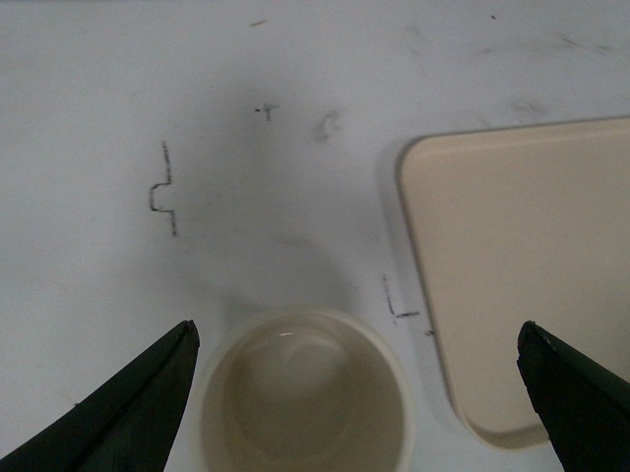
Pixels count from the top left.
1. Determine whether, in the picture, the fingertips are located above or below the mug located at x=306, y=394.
The fingertips appear above the mug located at x=306, y=394 in the picture.
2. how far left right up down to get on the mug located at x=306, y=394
Move 14 millimeters left and 133 millimeters down.
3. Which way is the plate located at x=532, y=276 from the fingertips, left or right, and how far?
That's 146 millimeters right.
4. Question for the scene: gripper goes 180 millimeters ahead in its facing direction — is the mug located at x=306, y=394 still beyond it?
No
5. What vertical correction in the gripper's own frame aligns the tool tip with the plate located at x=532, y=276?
Go 92 millimeters down.
